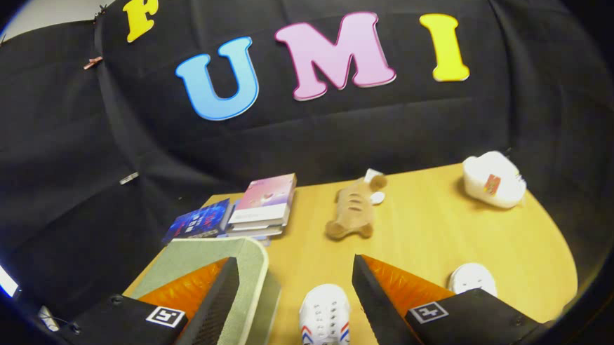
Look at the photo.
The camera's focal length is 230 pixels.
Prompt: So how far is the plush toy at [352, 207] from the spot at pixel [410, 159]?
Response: 426 millimetres

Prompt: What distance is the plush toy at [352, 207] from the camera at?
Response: 563 millimetres

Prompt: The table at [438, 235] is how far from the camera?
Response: 462 millimetres

